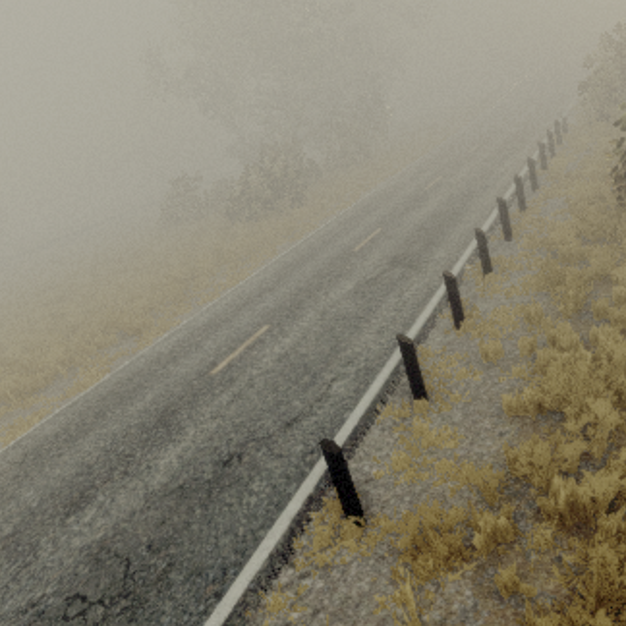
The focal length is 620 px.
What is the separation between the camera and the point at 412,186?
25548mm

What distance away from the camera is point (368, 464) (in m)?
7.44

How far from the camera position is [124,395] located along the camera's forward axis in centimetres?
1218

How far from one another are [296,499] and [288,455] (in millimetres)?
1032

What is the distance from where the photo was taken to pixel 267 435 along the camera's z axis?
8602mm

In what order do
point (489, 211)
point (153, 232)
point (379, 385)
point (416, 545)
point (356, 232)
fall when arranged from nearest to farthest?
point (416, 545)
point (379, 385)
point (489, 211)
point (356, 232)
point (153, 232)

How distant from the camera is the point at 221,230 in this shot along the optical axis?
30.8 m

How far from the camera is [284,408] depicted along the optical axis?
30.4 feet

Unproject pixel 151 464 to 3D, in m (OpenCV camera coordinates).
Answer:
(-2.30, 2.20, 8.77)

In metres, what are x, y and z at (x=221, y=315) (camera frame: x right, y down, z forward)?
(-2.26, 0.15, 15.71)

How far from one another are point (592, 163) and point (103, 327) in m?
15.3

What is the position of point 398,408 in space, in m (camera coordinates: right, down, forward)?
(1.18, 1.33, 8.29)

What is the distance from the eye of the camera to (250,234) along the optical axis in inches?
1075

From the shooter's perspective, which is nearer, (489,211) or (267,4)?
(489,211)

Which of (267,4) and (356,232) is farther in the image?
(267,4)

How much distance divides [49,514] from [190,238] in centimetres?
2400

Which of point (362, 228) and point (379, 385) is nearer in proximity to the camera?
point (379, 385)

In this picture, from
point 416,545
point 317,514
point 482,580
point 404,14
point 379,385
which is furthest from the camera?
point 404,14

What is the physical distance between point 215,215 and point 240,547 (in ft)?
109

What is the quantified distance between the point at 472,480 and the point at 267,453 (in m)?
3.10

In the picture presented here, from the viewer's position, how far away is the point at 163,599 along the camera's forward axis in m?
5.92

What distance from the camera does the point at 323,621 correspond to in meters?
5.25

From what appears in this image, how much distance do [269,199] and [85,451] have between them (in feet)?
73.8
